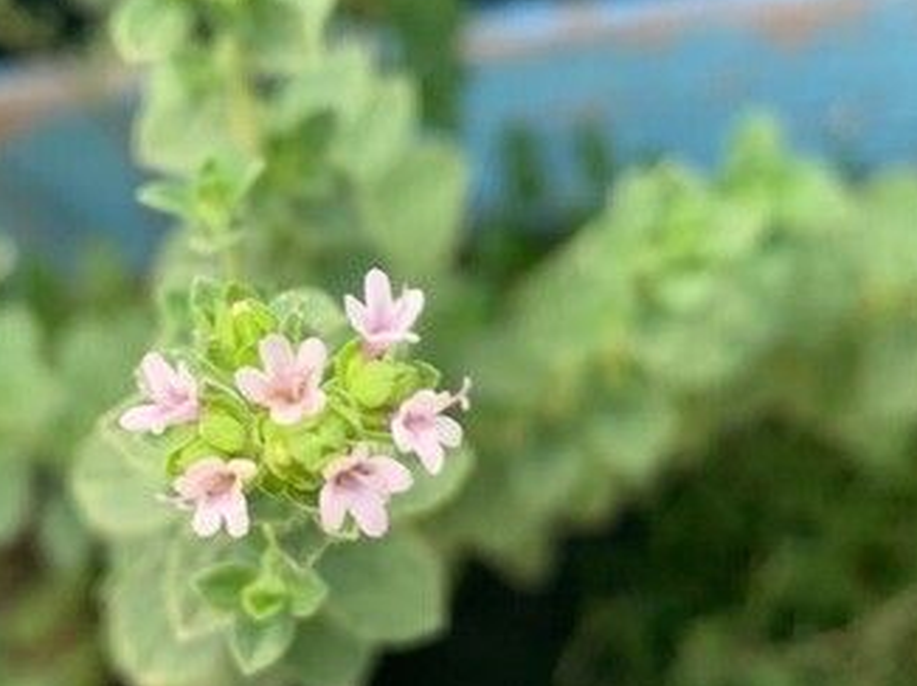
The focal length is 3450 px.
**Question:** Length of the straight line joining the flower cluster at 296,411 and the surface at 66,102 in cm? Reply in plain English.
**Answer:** The distance of the flower cluster at 296,411 from the surface at 66,102 is about 11 cm.

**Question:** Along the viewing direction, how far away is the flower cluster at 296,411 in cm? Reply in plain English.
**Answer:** The flower cluster at 296,411 has a depth from the camera of 22 cm.

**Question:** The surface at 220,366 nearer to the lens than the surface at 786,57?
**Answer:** yes

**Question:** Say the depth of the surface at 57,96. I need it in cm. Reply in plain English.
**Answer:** The camera sees the surface at 57,96 at a depth of 31 cm.

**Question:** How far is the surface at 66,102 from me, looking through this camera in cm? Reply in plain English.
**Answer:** Relative to the camera, the surface at 66,102 sits at a depth of 31 cm.

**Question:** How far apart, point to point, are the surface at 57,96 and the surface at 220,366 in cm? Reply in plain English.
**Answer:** From the surface at 57,96 to the surface at 220,366 it is 10 cm.

